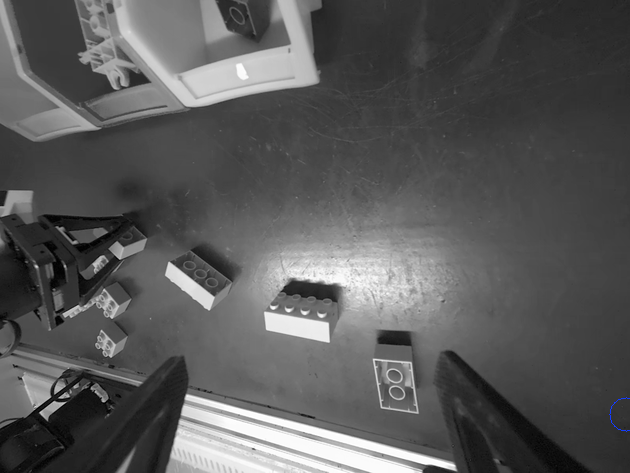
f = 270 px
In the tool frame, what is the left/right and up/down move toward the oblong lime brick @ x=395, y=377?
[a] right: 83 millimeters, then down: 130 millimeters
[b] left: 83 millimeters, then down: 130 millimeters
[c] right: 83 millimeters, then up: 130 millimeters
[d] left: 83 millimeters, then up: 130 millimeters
[a]
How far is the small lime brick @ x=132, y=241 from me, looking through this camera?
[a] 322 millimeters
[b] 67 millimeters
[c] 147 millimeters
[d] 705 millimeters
[a]
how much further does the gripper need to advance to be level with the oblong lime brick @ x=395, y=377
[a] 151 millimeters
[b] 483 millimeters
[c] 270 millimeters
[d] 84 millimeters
[d]
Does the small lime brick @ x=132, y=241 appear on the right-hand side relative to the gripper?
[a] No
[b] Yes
[a]
